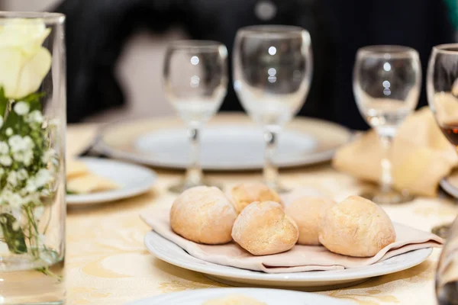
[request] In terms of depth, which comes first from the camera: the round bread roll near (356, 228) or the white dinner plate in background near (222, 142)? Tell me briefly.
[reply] the round bread roll
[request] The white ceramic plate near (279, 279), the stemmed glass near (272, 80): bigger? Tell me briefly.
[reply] That would be the white ceramic plate.
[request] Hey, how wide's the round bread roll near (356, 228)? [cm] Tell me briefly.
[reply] 5.9 centimetres wide.
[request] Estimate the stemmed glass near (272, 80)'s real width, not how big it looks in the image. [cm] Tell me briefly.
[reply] It's about 8.4 centimetres across.
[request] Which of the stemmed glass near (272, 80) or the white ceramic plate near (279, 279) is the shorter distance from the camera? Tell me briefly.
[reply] The white ceramic plate is closer.
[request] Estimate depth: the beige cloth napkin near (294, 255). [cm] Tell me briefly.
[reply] Maybe 86.8 centimetres.
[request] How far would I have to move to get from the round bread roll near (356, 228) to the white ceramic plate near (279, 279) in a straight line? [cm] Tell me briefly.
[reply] 8.5 centimetres or so.
